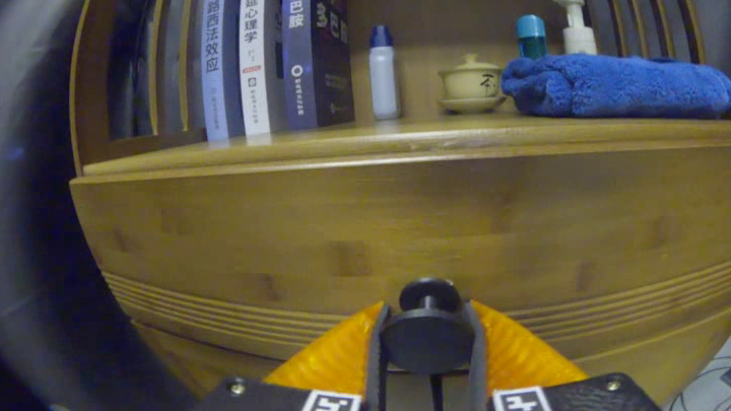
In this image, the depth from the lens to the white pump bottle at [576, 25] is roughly 30.1 cm.
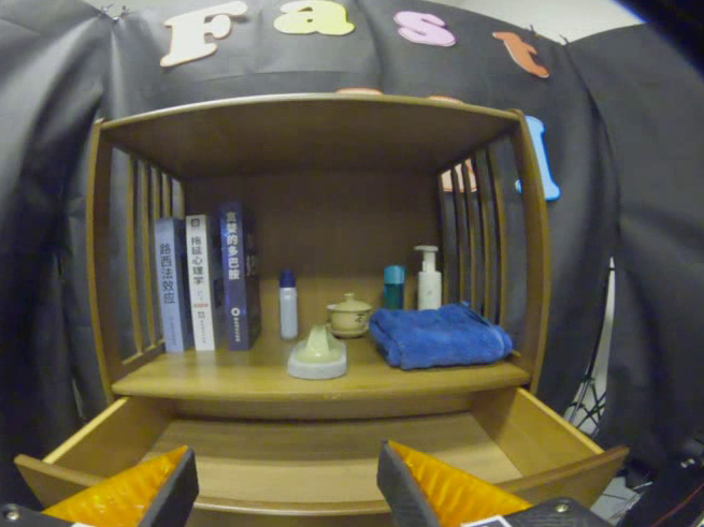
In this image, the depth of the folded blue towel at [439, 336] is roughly 44.2 cm.
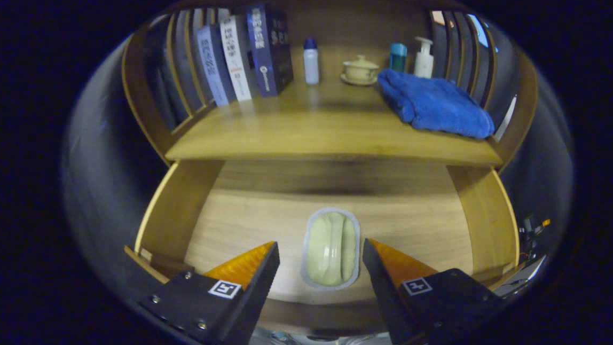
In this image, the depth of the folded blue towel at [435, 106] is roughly 17.0 cm.
